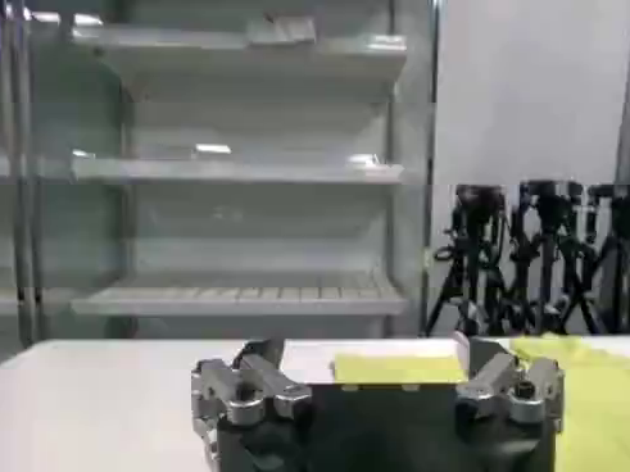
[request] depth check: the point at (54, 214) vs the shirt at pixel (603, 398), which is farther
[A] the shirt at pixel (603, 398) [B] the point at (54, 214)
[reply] [B] the point at (54, 214)
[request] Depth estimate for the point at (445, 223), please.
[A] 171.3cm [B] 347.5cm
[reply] [A] 171.3cm
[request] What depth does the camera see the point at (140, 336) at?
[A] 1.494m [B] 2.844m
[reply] [A] 1.494m
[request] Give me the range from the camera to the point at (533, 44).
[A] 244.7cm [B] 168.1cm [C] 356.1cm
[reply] [B] 168.1cm
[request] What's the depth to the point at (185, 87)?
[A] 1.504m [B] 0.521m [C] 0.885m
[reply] [A] 1.504m
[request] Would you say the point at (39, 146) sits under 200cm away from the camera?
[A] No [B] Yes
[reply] [B] Yes
